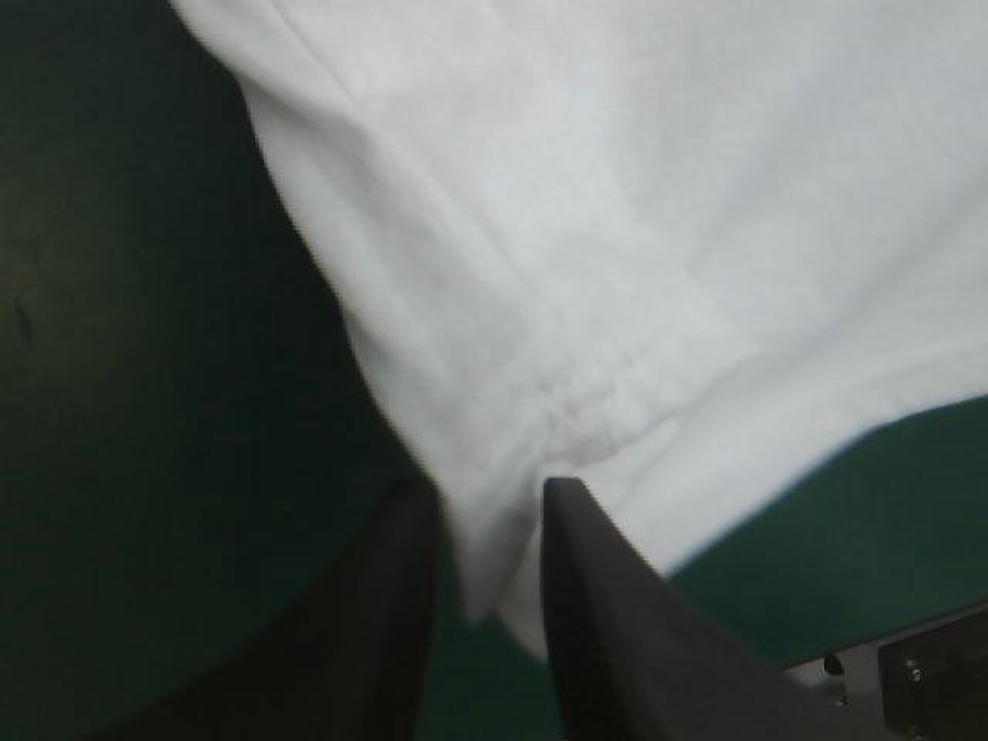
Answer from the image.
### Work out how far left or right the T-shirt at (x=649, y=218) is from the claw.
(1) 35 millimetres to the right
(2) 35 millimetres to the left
1

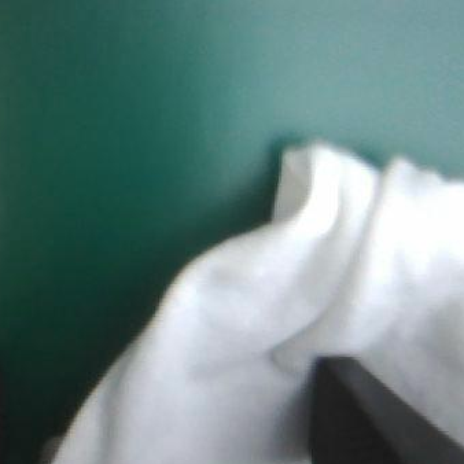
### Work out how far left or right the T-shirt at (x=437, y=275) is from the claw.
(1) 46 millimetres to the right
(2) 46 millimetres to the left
1

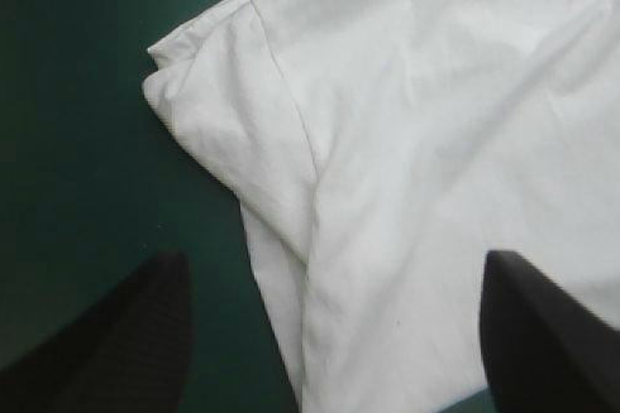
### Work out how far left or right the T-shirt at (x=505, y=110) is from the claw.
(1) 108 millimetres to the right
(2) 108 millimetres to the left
1

